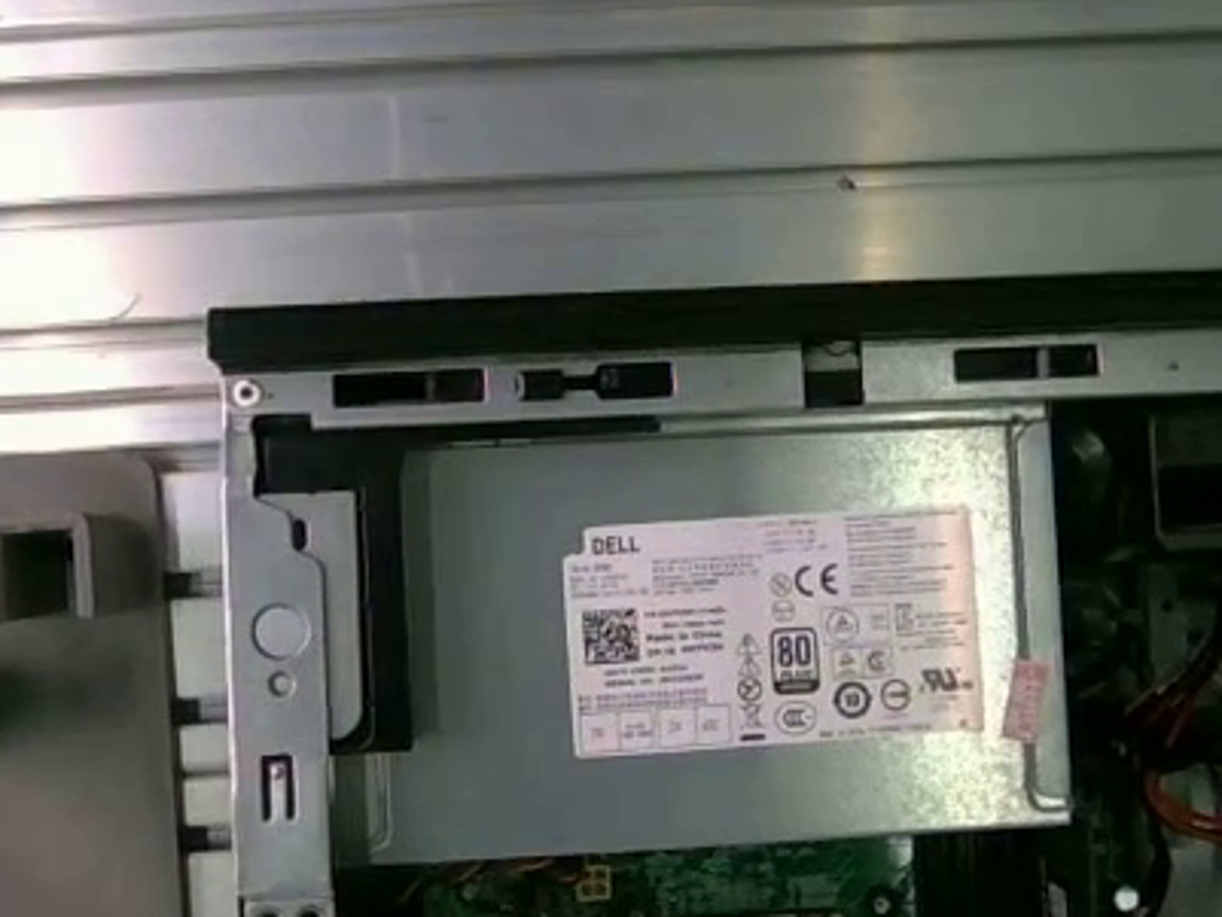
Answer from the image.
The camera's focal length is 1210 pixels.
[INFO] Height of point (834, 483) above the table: 16 centimeters.
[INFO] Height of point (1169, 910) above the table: 2 centimeters.
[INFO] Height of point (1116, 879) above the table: 2 centimeters.
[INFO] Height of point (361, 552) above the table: 17 centimeters.
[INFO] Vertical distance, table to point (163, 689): 0 centimeters.
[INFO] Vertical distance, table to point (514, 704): 16 centimeters.
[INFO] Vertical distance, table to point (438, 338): 17 centimeters.
